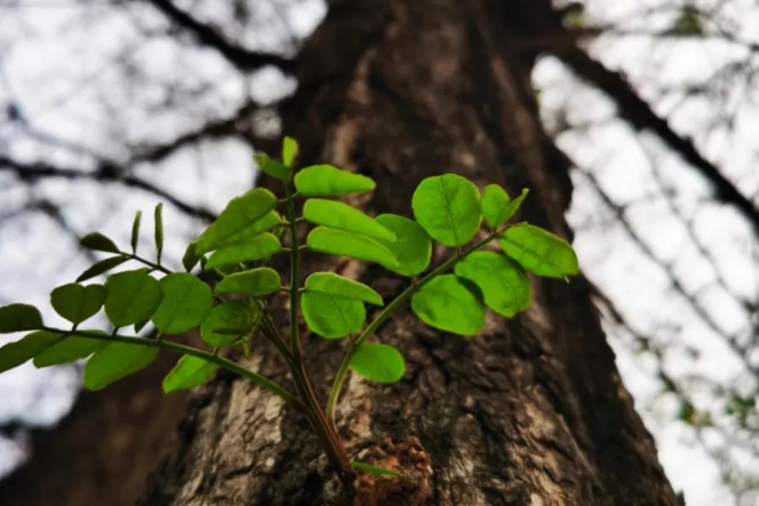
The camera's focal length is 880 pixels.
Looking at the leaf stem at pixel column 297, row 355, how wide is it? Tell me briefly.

Somewhere near 0.003 metres.

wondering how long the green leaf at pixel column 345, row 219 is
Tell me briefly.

Around 0.026 metres, longest side.

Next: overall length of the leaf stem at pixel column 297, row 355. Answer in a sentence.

That's around 0.089 metres.

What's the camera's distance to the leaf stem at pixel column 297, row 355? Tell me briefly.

About 0.248 metres from the camera.

